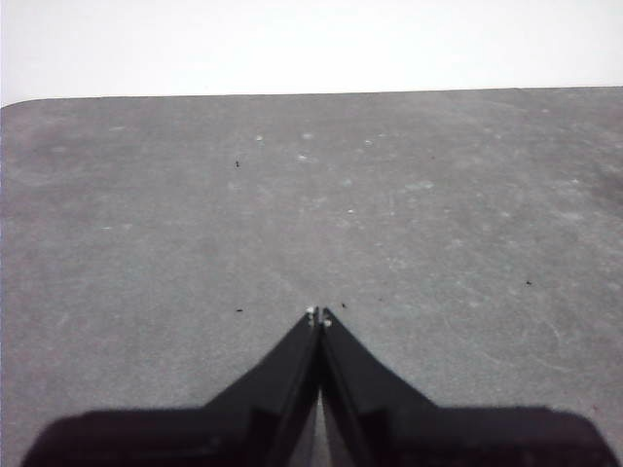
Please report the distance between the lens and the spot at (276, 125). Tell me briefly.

Approximately 62.3 cm.

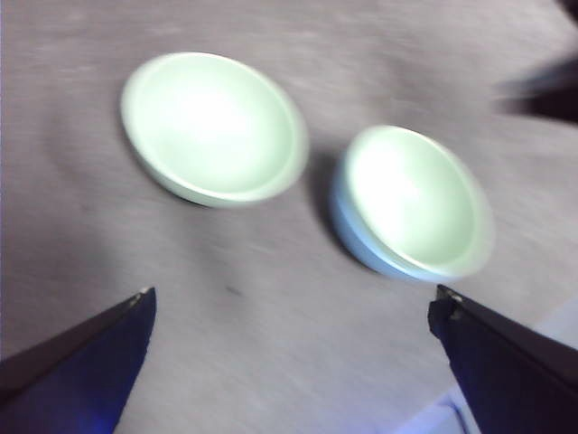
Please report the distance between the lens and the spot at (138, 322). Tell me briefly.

Approximately 11.2 cm.

